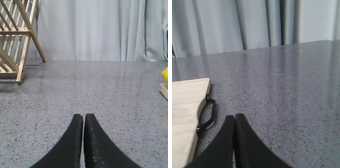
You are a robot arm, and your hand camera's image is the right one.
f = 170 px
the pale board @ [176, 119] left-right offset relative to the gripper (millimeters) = left 93
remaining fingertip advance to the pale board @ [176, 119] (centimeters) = 13.4
